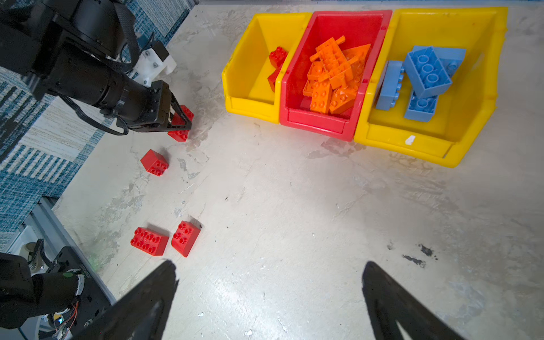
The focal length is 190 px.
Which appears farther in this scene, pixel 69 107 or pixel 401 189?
pixel 69 107

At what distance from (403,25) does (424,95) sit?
0.344ft

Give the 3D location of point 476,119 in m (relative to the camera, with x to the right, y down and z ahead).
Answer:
(0.219, -0.047, 0.201)

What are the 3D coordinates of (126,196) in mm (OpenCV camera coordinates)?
(-317, 60, 427)

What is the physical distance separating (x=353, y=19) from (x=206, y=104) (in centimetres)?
32.5

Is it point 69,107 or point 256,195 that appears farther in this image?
point 69,107

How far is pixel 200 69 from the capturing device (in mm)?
502

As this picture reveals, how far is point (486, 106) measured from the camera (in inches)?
7.71

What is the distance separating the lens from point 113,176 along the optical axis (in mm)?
464

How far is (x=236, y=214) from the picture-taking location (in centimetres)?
32.8

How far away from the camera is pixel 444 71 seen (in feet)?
0.818

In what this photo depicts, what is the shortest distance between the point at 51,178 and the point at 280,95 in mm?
681

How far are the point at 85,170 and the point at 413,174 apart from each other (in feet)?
2.404

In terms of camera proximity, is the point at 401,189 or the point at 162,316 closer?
the point at 162,316

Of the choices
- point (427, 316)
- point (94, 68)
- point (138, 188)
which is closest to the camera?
point (427, 316)

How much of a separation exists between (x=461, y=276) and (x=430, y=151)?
0.449 feet

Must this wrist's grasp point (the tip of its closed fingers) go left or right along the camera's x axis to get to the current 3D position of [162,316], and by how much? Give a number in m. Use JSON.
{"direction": "left", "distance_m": 0.046}

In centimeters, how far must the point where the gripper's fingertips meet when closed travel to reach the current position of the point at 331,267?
20.0

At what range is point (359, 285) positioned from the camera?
0.242 meters

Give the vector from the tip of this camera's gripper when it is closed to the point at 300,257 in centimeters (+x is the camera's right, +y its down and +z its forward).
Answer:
(4.6, 7.1, 18.0)

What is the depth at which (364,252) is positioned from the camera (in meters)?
0.253

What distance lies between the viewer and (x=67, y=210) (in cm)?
47.7

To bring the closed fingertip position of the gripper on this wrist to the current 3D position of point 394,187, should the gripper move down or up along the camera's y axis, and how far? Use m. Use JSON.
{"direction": "up", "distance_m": 0.024}

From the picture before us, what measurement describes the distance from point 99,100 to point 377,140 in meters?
0.370

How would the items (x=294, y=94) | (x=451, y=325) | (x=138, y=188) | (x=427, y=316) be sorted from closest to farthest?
(x=427, y=316), (x=451, y=325), (x=294, y=94), (x=138, y=188)

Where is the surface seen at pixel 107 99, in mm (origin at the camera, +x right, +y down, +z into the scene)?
(-212, -85, 252)

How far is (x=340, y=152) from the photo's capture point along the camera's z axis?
0.309m
